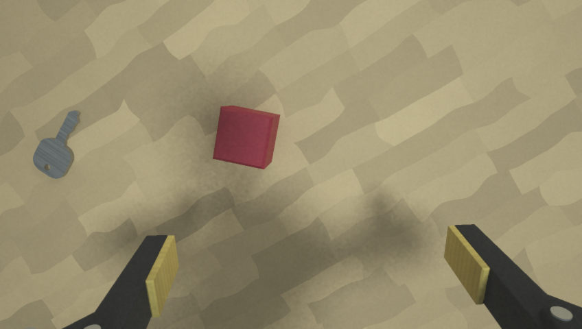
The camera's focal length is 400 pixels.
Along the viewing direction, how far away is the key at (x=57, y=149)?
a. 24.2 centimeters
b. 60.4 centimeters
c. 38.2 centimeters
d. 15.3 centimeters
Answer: a
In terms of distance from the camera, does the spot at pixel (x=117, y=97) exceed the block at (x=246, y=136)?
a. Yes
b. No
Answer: a
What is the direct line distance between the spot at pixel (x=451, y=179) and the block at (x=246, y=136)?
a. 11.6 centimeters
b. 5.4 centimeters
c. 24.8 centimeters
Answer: a
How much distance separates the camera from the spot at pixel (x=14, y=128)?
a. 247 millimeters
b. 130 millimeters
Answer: a
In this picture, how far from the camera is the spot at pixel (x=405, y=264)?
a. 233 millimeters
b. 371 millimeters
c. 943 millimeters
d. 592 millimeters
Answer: a
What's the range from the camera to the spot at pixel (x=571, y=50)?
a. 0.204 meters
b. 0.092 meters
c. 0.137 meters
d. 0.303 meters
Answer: a
